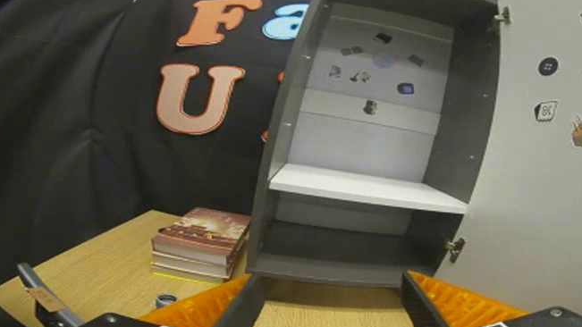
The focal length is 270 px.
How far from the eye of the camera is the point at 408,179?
28.71 inches

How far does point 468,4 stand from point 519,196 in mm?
512

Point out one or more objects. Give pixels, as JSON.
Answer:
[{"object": "cabinet", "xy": [364, 188]}]

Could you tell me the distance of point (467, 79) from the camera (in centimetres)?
52.4

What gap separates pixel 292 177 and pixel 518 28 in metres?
0.569

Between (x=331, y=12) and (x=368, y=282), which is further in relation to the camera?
(x=331, y=12)

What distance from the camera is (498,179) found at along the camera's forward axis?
0.352m

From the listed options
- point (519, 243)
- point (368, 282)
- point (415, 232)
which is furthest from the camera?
point (415, 232)

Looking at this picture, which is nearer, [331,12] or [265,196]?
[265,196]

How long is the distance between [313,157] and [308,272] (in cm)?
37.2

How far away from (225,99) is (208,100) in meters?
0.061

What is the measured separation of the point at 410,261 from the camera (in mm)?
552

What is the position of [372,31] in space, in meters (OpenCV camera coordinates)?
(0.219, -0.445, 0.673)

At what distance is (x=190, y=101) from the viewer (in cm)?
85.2

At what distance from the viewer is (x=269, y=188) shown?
1.489 ft

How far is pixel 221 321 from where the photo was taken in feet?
0.293

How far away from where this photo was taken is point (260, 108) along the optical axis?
84.5cm

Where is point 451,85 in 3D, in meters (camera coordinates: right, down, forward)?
(0.425, -0.254, 0.610)
